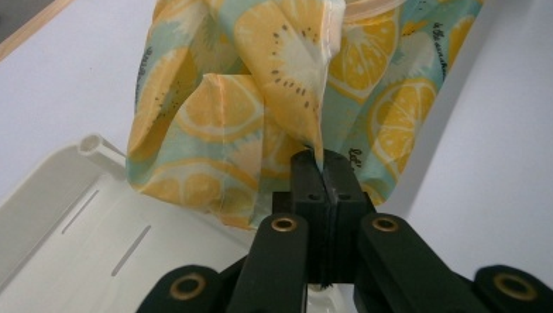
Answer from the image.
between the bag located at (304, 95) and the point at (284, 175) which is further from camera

The point at (284, 175).

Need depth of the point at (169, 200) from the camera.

10.8cm.

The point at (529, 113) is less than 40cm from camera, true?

Yep.

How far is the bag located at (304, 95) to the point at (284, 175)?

3.5cm.

